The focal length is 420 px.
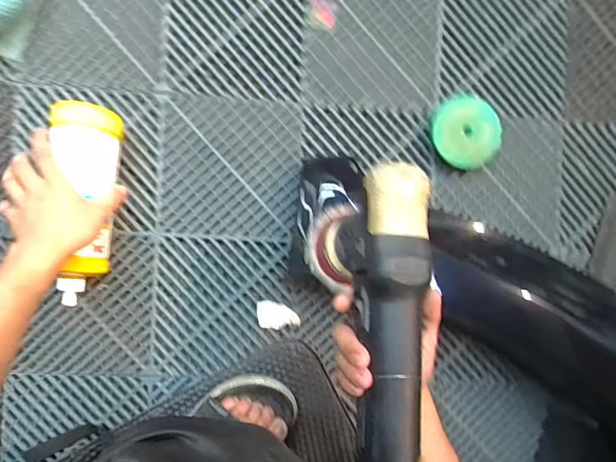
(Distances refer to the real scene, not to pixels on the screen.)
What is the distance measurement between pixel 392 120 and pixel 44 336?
22.82 inches

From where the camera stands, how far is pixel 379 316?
0.402m

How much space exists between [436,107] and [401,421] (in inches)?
17.59

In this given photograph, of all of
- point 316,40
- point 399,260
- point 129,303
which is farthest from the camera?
point 316,40

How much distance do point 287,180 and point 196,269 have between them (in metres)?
0.183

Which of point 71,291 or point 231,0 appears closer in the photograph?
point 71,291

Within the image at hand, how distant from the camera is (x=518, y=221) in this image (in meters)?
0.655

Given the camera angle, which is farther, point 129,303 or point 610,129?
point 610,129

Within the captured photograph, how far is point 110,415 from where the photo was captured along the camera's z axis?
0.542m

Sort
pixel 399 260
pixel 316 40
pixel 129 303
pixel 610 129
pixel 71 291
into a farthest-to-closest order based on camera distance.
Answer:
pixel 610 129 > pixel 316 40 > pixel 129 303 > pixel 71 291 > pixel 399 260

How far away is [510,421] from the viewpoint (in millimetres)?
631

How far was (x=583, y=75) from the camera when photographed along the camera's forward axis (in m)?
0.685

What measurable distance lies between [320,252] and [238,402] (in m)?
0.236

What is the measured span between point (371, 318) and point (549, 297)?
0.420 meters

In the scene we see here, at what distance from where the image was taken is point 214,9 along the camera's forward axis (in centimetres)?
60.6

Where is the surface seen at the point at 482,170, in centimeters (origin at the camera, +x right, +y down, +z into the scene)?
(24.9, -8.5, 64.6)

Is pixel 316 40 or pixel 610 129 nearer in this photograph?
pixel 316 40

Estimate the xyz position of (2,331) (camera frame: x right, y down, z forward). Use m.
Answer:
(-0.267, 0.087, 0.335)

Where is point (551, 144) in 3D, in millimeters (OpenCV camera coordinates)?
(358, -126, 675)

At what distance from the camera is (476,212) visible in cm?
64.9

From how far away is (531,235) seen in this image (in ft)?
2.140

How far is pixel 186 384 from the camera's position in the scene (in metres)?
0.563

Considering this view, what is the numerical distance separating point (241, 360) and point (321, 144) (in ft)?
1.082
